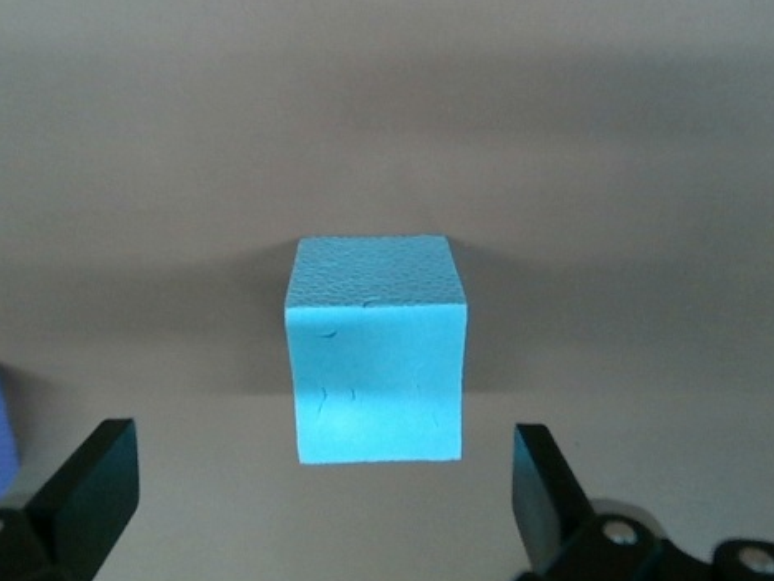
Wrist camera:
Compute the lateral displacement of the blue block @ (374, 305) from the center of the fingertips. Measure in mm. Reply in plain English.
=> Relative to the jaws, the side-to-side position of the blue block @ (374, 305) is 12 millimeters to the right.
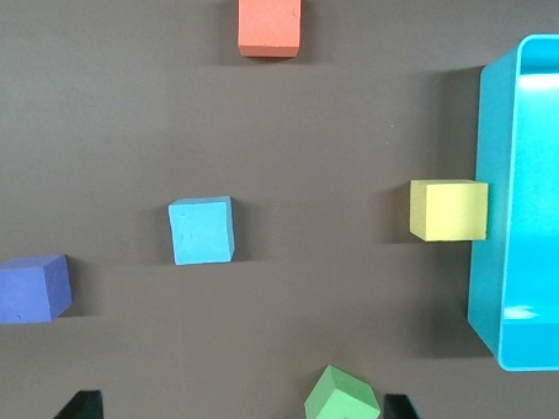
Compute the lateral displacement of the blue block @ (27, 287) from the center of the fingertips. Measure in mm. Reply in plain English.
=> Relative to the jaws, the side-to-side position of the blue block @ (27, 287) is 250 millimeters to the left.
